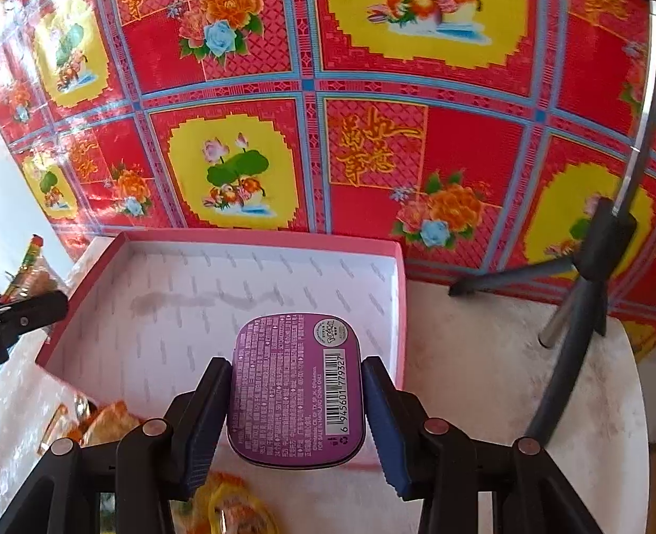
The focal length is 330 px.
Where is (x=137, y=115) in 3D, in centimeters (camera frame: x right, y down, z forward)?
(-15.4, -12.8, 21.5)

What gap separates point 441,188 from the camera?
0.21 m

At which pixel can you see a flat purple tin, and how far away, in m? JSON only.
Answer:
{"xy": [297, 391], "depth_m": 0.101}

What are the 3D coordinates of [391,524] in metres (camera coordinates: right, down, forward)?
(0.041, 0.145, 0.139)

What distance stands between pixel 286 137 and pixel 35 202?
42.8 cm

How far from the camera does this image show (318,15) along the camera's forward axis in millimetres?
146

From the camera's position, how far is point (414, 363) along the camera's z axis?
216mm

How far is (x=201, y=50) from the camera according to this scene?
0.17 m

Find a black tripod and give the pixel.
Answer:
(583, 307)

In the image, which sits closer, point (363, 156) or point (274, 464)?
point (274, 464)

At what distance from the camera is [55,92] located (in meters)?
0.20

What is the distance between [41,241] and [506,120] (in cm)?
29.7

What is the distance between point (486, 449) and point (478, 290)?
21.1 centimetres

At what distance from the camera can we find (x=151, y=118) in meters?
0.22

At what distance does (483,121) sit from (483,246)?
0.10 meters

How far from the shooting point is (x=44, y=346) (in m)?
0.19

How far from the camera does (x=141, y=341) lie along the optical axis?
22.9 cm

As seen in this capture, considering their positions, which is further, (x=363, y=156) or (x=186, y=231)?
(x=186, y=231)

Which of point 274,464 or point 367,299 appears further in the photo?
point 367,299
